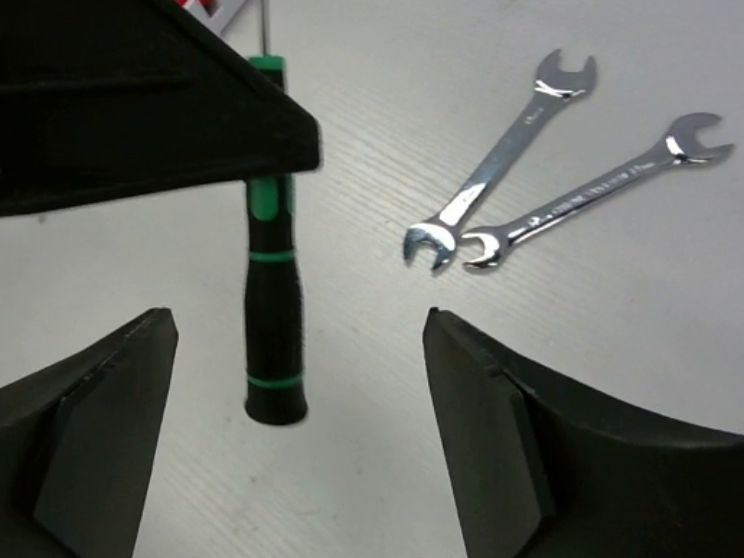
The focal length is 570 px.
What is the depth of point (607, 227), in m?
0.292
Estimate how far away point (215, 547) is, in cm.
30.0
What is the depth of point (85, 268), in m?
0.387
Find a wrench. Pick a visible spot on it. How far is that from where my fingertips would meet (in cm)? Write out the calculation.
Where the fingertips would meet: pixel (296, 322), depth ≈ 14.9 cm
Wrench: pixel (555, 87), depth ≈ 32.3 cm
Ahead = object depth - fingertip depth = 32.3 - 14.9 = 17.4 cm
Right of the fingertips ≈ 14.9 cm
Down from the fingertips ≈ -11.0 cm
Total distance = √(ahead² + right² + down²) = √(17.4² + 14.9² + (-11.0)²) = 25.4 cm
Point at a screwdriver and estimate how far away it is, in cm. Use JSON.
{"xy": [274, 320], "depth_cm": 15.1}
